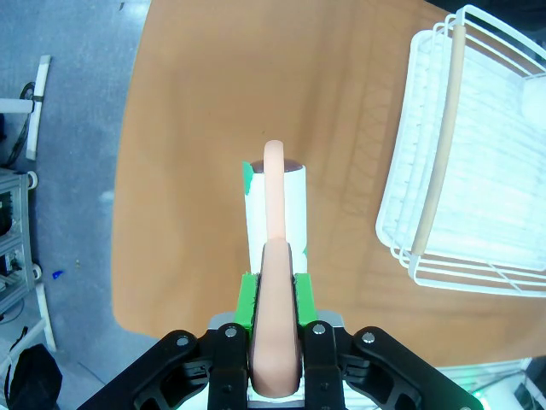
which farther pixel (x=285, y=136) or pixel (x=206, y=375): pixel (x=285, y=136)
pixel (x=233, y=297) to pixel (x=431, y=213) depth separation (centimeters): 16.1
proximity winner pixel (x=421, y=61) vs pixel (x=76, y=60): pixel (x=421, y=61)
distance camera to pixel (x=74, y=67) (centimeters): 103.9
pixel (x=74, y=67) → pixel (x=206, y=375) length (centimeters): 142.2
